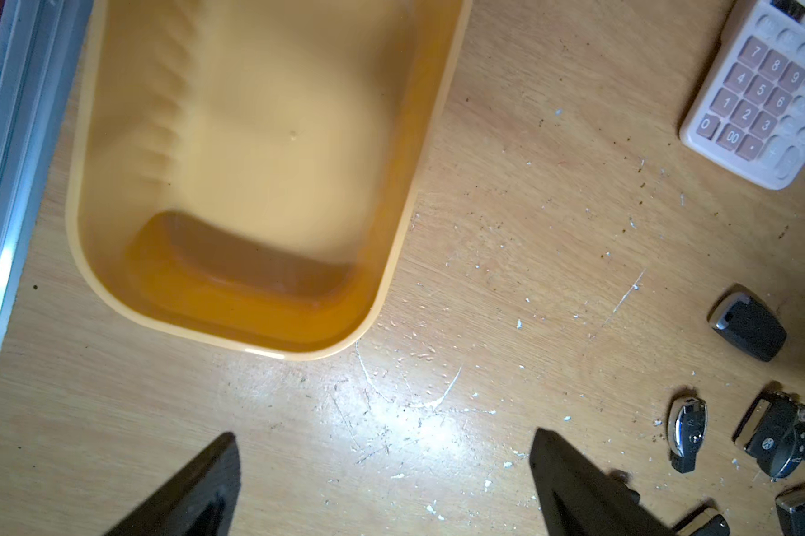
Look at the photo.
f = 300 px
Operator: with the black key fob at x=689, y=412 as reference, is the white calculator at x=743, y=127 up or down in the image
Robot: Up.
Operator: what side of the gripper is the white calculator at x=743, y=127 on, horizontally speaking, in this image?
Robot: Right.
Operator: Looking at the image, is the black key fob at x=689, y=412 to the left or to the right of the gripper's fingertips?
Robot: Right.
